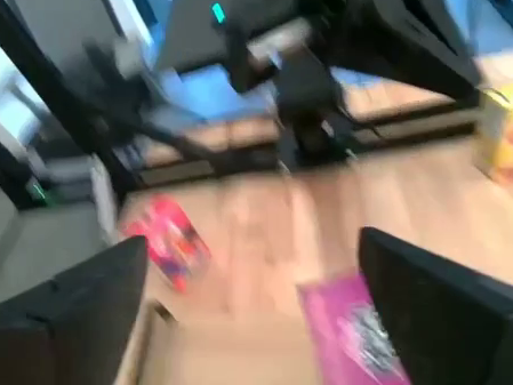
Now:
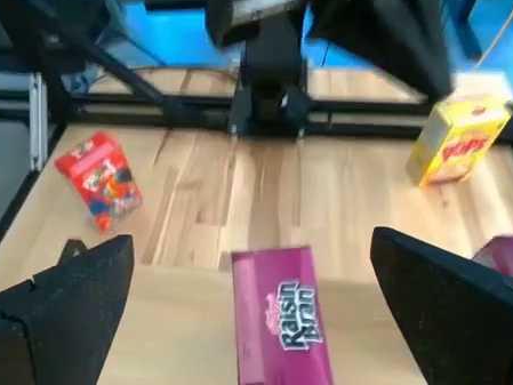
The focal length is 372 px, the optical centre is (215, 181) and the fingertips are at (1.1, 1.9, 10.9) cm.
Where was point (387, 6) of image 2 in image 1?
[396, 20]
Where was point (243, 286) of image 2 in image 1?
[316, 319]
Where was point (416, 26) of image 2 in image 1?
[430, 32]
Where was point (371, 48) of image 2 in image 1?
[387, 65]
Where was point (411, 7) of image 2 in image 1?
[419, 16]
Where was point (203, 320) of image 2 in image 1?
[290, 363]
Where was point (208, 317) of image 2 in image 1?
[294, 359]
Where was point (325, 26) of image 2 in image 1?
[339, 59]
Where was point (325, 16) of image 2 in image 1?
[339, 44]
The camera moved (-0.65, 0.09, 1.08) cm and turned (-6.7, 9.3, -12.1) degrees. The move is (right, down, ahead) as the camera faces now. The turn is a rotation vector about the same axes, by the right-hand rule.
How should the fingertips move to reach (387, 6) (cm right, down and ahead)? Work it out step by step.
Match in image 1: (396, 20)
Lens distortion: small
With the camera's turn undone = (396, 20) rotated by (6.7, -9.3, 12.1) degrees = (366, 15)
Shift in x = 366 - 387 = -21 px
Pixels from centre = 366 - 215 = 151 px
Depth = (focal length * move right - pixels from centre * move ahead) / shift = (372 * (-0.65) - 151 * 1.08) / (-21) = (-241.8 - 163.08) / (-21) = -404.88 / (-21) = 19.3 cm
Right of the camera = (x - centre x) * depth / focal length = (387 - 215) * 19.3 / 372 = 8.9 cm
Down from the camera = (y - centre y) * depth / focal length = (6 - 181) * 19.3 / 372 = -9.1 cm
Offset = (right, down, depth) - fingertips = (8.9, -9.1, 19.3) - (1.1, 1.9, 10.9) = (7.8, -11.0, 8.4) cm
Between the fingers? no
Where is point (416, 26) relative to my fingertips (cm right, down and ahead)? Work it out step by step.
Match in image 1: (430, 32)
Lens distortion: small
With the camera's turn undone = (430, 32) rotated by (6.7, -9.3, 12.1) degrees = (393, 36)
Shift in x = 393 - 416 = -23 px
Pixels from centre = 393 - 215 = 178 px
Depth = (focal length * move right - pixels from centre * move ahead) / shift = (372 * (-0.65) - 178 * 1.08) / (-23) = (-241.8 - 192.24) / (-23) = -434.04 / (-23) = 18.9 cm
Right of the camera = (x - centre x) * depth / focal length = (416 - 215) * 18.9 / 372 = 10.2 cm
Down from the camera = (y - centre y) * depth / focal length = (26 - 181) * 18.9 / 372 = -7.9 cm
Offset = (right, down, depth) - fingertips = (10.2, -7.9, 18.9) - (1.1, 1.9, 10.9) = (9.1, -9.8, 8.0) cm
Between the fingers? no
